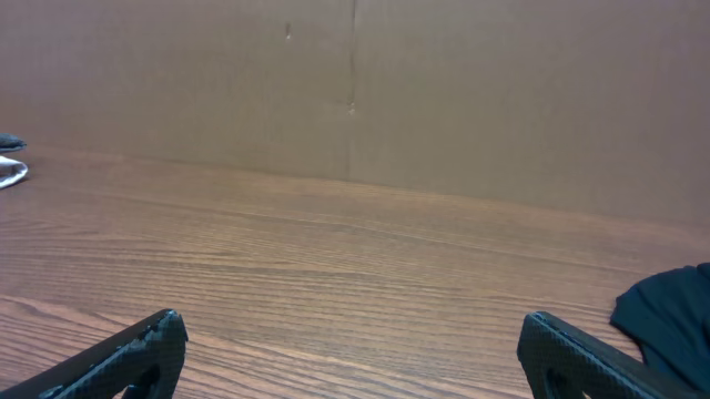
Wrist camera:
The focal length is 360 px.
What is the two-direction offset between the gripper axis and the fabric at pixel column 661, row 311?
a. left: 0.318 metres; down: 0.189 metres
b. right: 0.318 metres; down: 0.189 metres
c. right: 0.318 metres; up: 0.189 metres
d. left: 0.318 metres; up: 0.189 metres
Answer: b
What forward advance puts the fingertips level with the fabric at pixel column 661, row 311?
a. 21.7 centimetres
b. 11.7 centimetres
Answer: a
